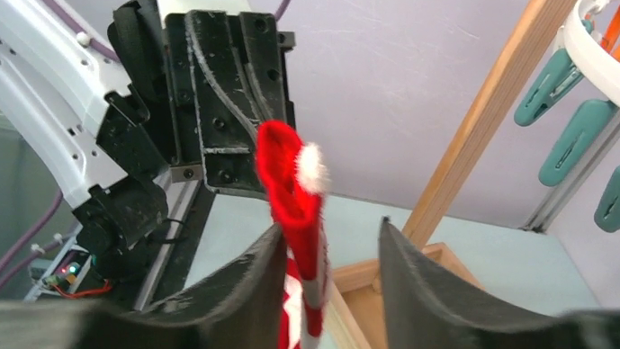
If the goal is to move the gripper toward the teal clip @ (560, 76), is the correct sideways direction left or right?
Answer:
right
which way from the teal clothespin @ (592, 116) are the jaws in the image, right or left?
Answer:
left
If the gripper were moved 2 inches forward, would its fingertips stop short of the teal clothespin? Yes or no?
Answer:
yes
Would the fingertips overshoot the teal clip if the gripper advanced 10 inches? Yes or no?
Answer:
yes
